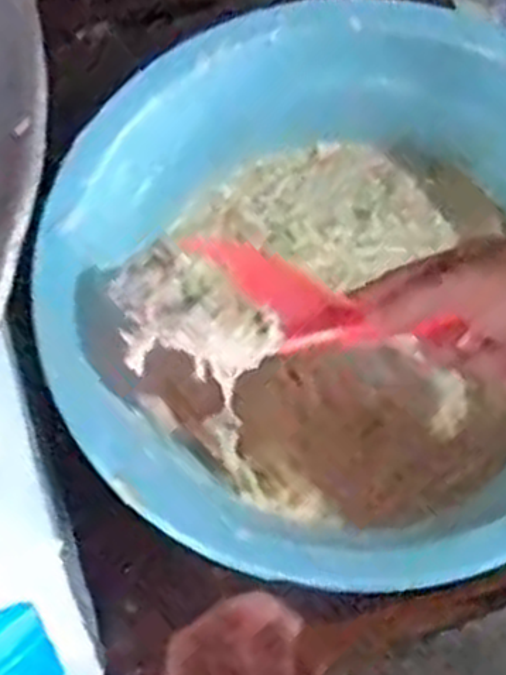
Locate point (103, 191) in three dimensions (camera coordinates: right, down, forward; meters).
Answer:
(-0.072, -0.071, 0.542)

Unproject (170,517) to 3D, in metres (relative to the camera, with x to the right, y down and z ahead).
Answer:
(-0.035, 0.077, 0.472)

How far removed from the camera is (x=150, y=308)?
484 millimetres

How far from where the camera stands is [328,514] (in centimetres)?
52.8

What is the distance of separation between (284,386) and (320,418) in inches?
0.96

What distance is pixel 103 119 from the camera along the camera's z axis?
1.772ft

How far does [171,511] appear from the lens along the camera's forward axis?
474 millimetres

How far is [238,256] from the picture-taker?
1.676ft

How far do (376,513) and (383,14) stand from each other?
0.817 feet

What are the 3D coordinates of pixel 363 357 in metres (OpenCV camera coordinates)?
(0.056, 0.010, 0.556)

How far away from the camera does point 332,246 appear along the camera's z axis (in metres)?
0.59

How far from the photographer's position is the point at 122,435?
49.7 centimetres

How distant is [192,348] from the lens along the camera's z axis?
0.47m

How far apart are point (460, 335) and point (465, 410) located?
0.08 m

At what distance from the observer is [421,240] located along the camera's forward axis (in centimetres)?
58.7
